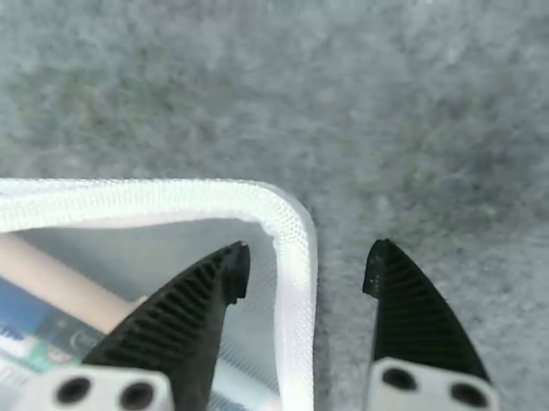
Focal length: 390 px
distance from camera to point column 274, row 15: 75 mm
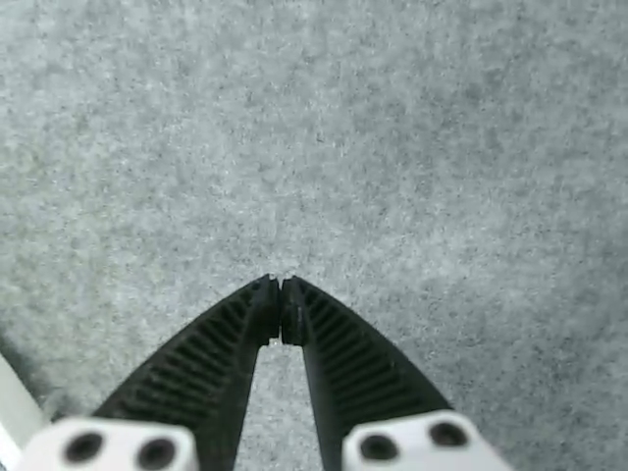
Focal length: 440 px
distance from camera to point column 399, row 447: 74 mm
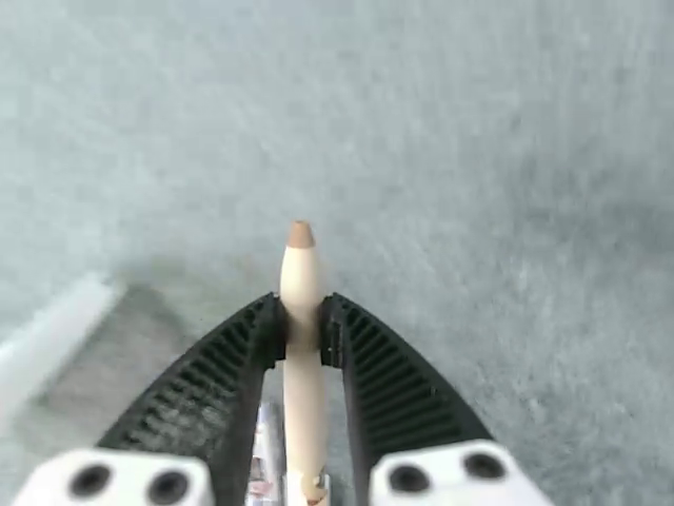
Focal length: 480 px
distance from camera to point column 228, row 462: 84 mm
